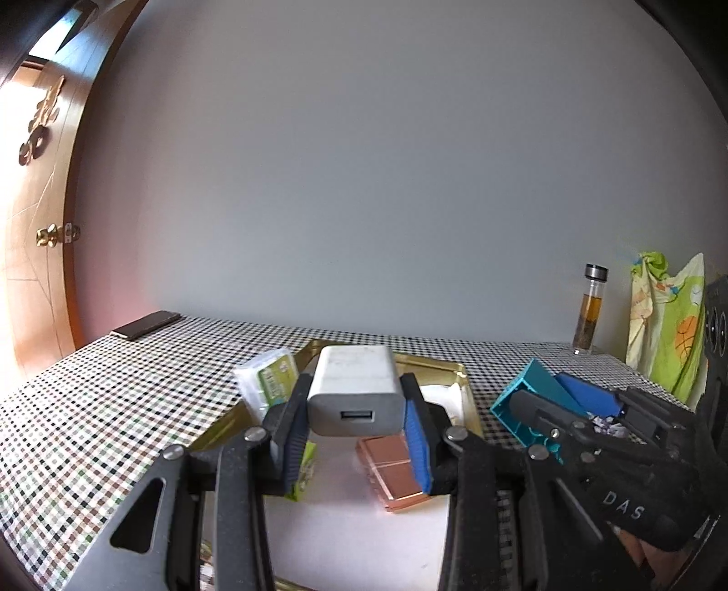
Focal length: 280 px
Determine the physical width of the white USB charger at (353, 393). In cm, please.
About 3.5cm.
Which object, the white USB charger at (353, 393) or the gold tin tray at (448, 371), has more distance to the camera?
My answer is the gold tin tray.
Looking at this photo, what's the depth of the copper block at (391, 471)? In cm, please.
It's about 18.3cm away.
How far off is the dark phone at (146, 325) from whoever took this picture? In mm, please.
It's 431mm away.
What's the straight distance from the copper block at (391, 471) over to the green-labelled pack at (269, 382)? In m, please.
Best guess: 0.117m.
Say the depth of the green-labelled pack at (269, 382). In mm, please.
203mm, roughly.
